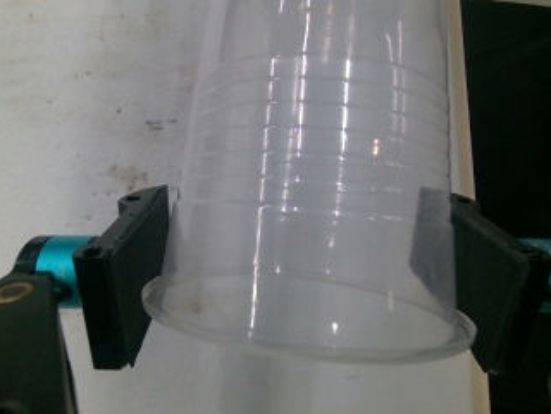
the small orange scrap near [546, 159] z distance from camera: No small orange scrap in view
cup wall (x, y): [309, 214]
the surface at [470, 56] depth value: 13.0 in
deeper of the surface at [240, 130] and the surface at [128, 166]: The surface at [128, 166]
